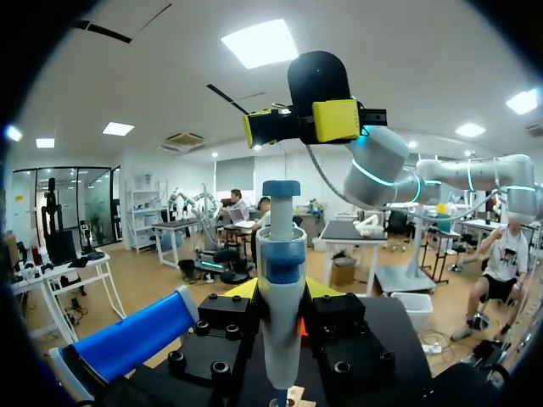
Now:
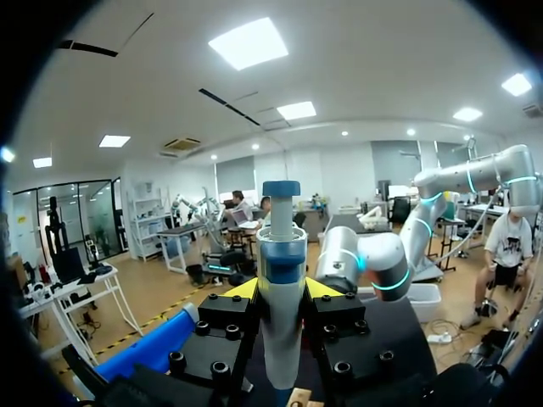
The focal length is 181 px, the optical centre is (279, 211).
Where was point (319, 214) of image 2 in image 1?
[315, 219]
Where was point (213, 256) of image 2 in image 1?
[206, 253]
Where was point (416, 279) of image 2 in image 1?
[408, 289]
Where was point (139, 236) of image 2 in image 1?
[134, 227]
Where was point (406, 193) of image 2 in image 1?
[404, 205]
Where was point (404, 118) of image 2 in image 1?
[406, 129]
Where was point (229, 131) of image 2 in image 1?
[232, 130]
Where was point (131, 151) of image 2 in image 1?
[134, 141]
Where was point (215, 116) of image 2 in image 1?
[220, 113]
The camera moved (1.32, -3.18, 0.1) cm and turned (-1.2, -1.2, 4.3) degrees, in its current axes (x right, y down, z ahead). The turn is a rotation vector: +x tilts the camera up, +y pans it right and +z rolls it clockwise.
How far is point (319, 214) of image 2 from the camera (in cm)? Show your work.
Same point in image 1: (315, 219)
Lens distortion: small
With the camera's turn undone = (315, 219) rotated by (1.2, 1.2, -4.3) degrees = (319, 212)
Disparity in y = 212 - 214 = -2 px, too small to triangulate
Depth by eye ≈ 386.0 cm
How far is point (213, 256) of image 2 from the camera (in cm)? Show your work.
Same point in image 1: (206, 253)
Lens distortion: too large to triangulate
Depth by eye ≈ 266.6 cm
